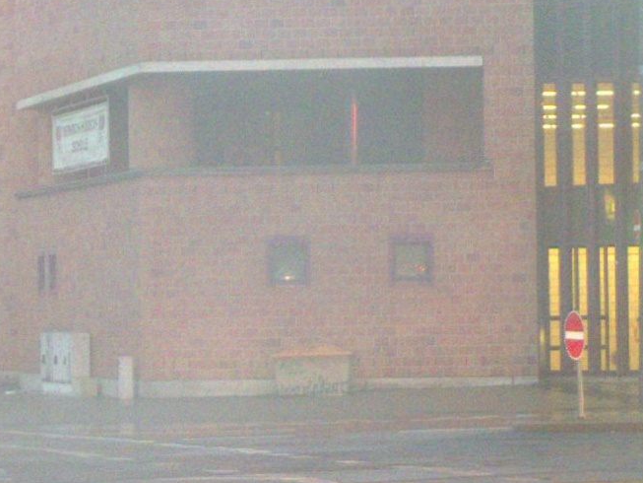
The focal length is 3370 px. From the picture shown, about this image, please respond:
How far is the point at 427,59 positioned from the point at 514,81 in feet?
5.74

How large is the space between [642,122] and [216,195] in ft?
27.6

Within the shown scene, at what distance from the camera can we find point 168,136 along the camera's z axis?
67870mm

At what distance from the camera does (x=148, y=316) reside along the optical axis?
68381mm

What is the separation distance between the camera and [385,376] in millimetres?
66227

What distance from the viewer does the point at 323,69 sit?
66.6 meters

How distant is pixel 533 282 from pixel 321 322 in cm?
421

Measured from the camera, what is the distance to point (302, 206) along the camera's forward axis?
218ft

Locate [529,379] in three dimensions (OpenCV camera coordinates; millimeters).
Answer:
(4053, 2659, 66152)

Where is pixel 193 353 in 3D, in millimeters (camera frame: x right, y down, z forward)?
(-2504, 2182, 66275)

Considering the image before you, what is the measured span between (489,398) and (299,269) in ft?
14.8

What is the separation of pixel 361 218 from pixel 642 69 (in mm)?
6156

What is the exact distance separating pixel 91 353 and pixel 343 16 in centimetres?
1003

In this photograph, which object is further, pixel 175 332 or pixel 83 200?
pixel 83 200

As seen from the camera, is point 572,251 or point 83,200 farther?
point 83,200

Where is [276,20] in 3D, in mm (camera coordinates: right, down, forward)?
(-897, -4308, 66386)

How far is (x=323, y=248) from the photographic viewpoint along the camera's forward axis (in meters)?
66.5

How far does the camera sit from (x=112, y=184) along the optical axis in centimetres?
7116

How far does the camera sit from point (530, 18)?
218ft

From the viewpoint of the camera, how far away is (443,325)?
217 feet
